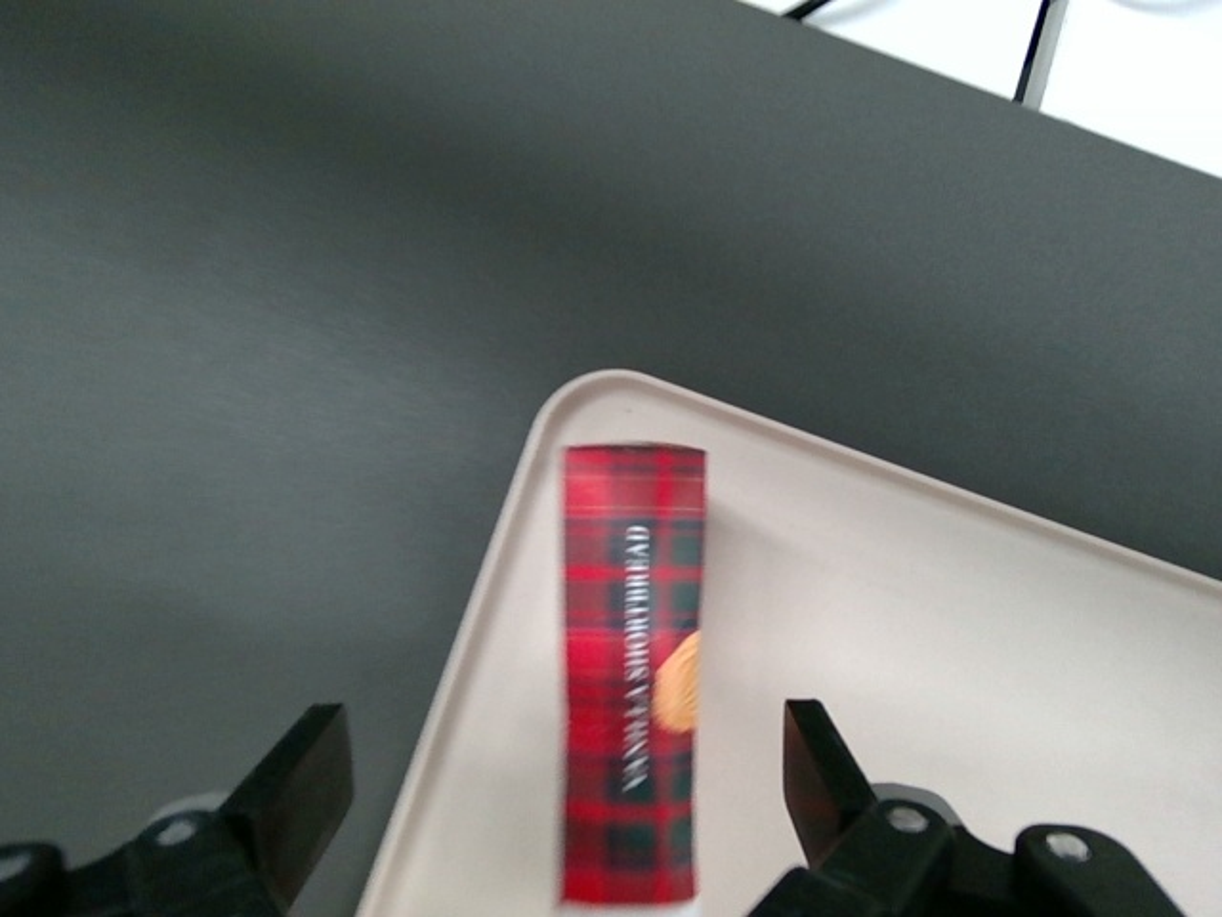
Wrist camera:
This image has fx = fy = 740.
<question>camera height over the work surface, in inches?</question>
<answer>11.9</answer>
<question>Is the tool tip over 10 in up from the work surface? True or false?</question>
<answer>false</answer>
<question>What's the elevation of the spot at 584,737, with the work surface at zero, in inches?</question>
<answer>4.0</answer>
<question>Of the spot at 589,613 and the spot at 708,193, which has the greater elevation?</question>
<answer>spot at 589,613</answer>
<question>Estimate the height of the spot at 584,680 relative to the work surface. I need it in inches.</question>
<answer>4.0</answer>
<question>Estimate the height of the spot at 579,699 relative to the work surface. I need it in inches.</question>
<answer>4.0</answer>
